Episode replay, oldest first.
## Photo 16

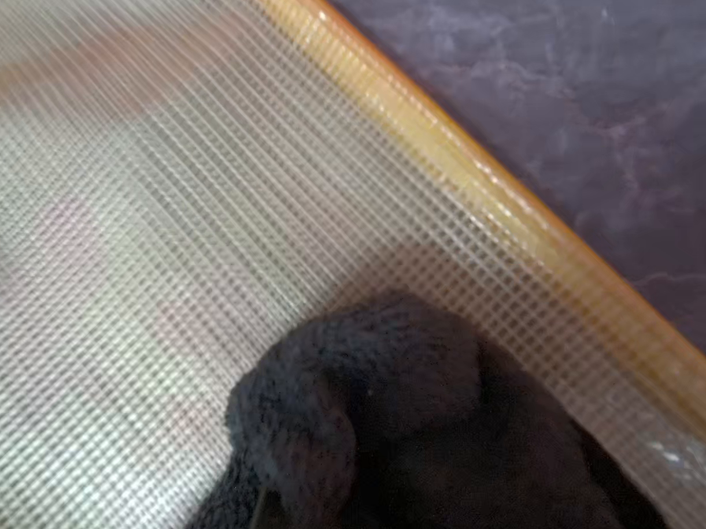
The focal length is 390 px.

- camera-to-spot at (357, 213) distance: 11.4 cm
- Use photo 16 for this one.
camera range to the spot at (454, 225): 11.3 cm
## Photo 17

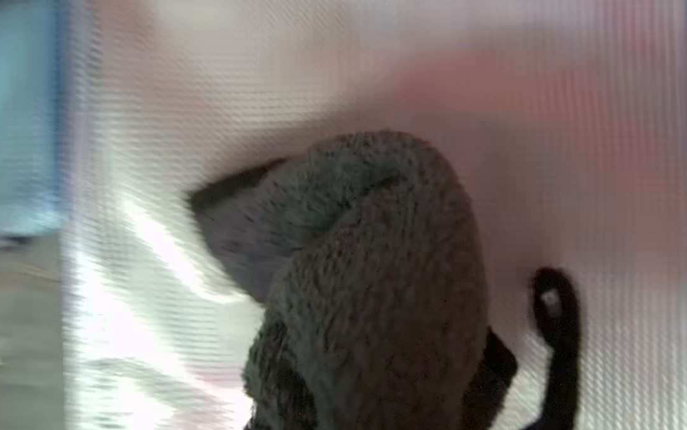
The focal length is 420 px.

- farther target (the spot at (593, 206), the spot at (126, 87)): the spot at (126, 87)
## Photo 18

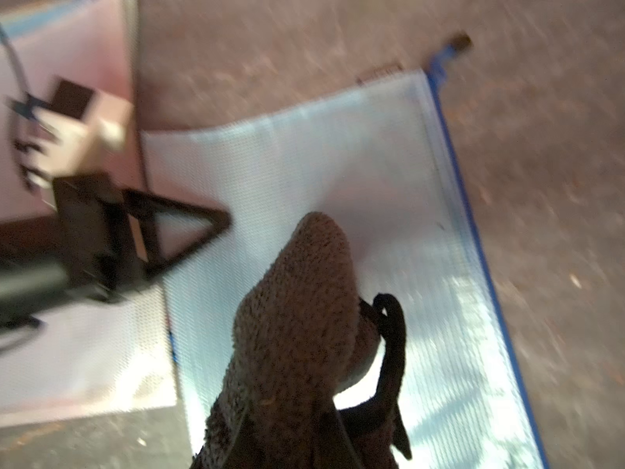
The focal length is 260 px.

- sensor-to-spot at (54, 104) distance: 16.5 cm
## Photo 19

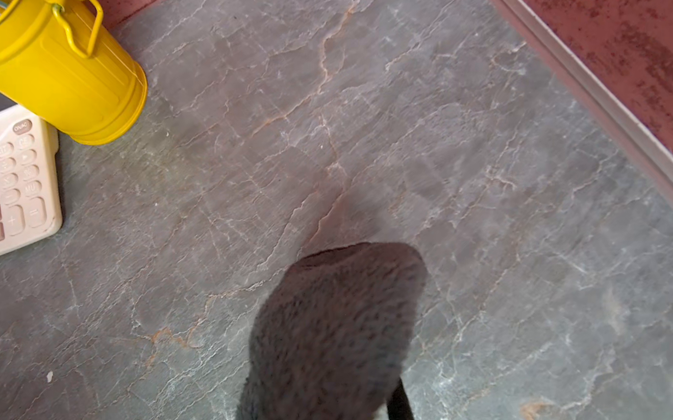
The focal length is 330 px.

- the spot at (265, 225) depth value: 25.9 cm
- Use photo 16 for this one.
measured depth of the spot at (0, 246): 11.4 cm
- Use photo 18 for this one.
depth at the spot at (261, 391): 6.2 cm
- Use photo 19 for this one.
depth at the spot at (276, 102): 29.4 cm
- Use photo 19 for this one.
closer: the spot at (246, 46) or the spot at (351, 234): the spot at (351, 234)
